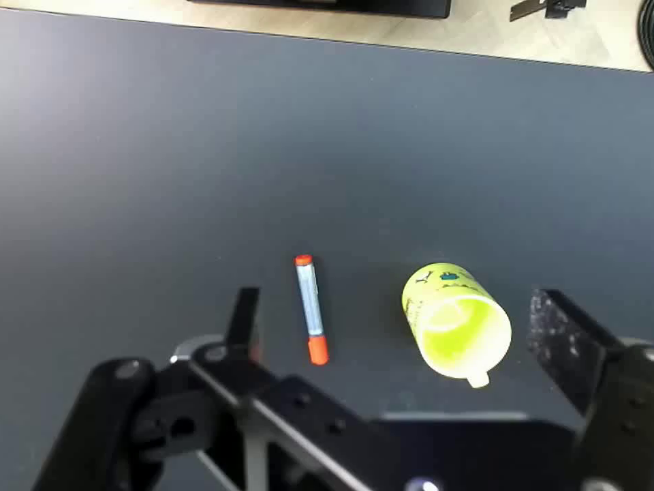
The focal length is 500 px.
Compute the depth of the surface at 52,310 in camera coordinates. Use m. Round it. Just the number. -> 0.55
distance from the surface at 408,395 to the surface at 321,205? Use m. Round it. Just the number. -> 0.25
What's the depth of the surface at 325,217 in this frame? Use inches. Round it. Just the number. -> 21
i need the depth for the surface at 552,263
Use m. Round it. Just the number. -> 0.56
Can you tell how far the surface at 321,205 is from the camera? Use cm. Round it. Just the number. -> 53
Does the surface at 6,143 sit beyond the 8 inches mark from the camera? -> yes
